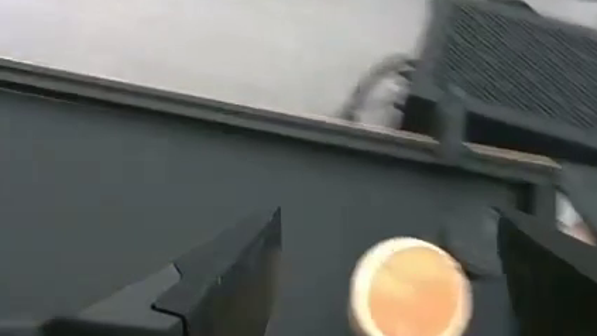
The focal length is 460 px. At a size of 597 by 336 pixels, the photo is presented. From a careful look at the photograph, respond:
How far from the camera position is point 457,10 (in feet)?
2.527

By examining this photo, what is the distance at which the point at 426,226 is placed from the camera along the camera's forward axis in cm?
35.6

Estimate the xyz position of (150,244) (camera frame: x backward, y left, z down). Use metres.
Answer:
(-0.368, 0.112, 0.058)

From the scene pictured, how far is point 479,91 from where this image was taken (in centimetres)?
70.5

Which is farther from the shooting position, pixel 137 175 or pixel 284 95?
pixel 284 95

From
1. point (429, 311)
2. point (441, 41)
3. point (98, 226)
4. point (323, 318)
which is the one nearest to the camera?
point (429, 311)

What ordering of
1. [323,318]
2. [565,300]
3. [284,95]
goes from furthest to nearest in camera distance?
[284,95] > [323,318] > [565,300]

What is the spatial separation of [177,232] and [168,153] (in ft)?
0.227

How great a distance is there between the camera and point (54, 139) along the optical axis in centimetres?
40.8

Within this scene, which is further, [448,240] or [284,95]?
[284,95]

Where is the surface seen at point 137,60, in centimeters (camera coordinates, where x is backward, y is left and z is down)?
(-146.0, 49.2, -33.7)

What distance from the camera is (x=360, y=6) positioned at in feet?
4.888

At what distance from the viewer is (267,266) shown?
0.093 m

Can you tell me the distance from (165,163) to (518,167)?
290mm

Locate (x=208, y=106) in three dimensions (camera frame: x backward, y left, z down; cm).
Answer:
(-39.2, 7.4, -5.2)

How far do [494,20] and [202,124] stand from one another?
598 millimetres

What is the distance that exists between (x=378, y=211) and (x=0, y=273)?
288 millimetres

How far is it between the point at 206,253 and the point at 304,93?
1314mm

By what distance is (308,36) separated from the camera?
1455mm

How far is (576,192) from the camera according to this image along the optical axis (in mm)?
336

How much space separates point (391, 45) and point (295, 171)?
1153 mm

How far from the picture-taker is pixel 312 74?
1.400 m

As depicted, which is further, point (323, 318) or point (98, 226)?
point (98, 226)
